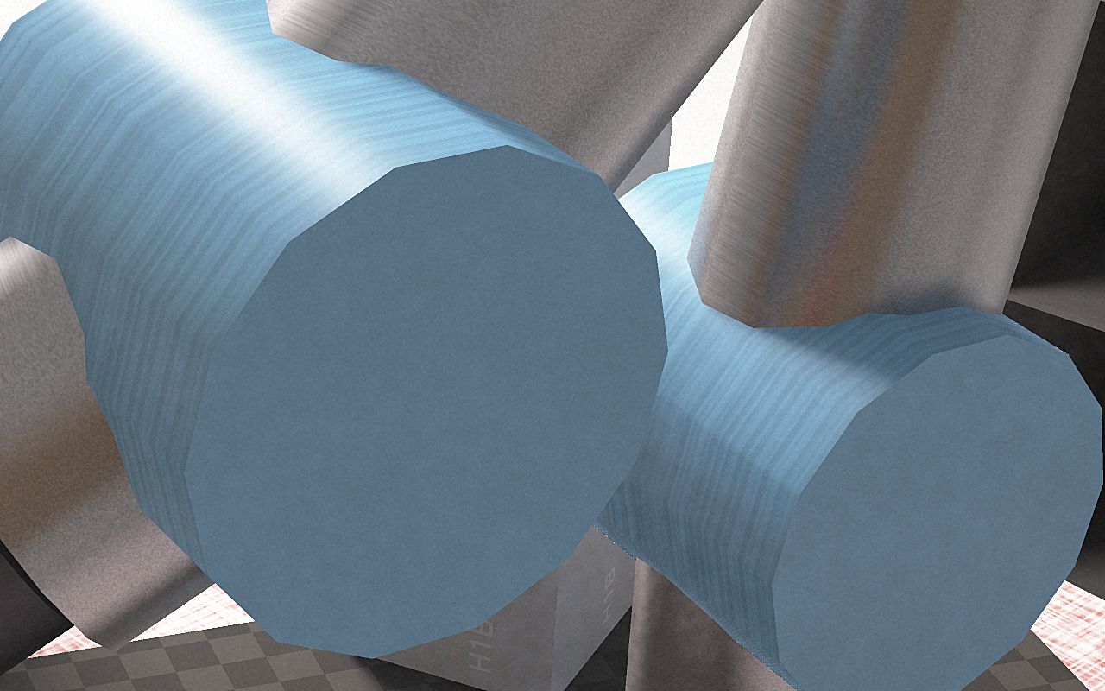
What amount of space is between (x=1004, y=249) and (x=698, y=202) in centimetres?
8.5

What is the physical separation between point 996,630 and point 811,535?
0.267 ft

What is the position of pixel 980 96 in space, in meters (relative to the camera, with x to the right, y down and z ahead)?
(0.102, -0.059, 0.725)

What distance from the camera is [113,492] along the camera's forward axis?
1.903 ft

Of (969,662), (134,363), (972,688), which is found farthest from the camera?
(972,688)

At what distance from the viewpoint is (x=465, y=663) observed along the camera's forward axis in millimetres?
1003

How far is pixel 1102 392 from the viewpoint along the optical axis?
2589 mm

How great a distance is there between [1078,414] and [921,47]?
108mm

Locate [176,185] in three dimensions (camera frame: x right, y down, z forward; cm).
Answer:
(-7.0, -3.0, 56.7)

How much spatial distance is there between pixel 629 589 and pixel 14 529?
1.611ft

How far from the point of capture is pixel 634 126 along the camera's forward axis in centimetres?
61.5

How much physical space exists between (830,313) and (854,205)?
2.8 cm

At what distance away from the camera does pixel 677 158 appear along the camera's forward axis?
3.151m

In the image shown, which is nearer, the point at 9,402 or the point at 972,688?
the point at 9,402

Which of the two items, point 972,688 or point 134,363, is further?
point 972,688

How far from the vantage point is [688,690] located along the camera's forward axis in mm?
798

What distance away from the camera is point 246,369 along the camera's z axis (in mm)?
546

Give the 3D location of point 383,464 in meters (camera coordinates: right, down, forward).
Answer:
(-0.032, 0.022, 0.574)

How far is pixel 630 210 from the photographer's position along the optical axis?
2.627ft

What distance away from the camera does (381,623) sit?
59.1cm

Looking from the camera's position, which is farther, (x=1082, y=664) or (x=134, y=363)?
(x=1082, y=664)

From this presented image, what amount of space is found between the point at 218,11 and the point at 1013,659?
0.517m

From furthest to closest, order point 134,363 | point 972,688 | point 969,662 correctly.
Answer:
1. point 972,688
2. point 969,662
3. point 134,363
